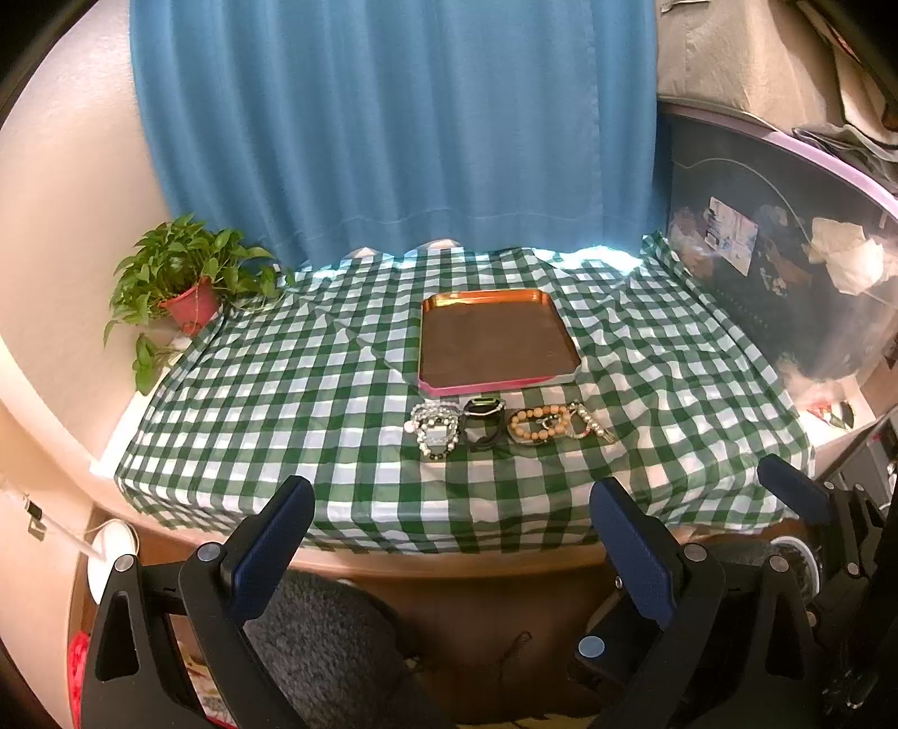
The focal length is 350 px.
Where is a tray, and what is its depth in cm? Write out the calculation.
Position in the image: (506, 337)
Opposite edges: (420, 346), (568, 334)
Span in pixels = √((568 - 420)² + (346 - 334)²) = 148 px
Real span ≈ 25.9 cm
Distance = focal length × real span / span in pixels = 350 × 25.9 / 148 = 61.2 cm
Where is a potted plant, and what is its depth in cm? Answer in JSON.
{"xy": [182, 269], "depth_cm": 56.8}
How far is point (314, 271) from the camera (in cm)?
83.2
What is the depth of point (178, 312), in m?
0.601
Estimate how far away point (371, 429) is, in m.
0.470
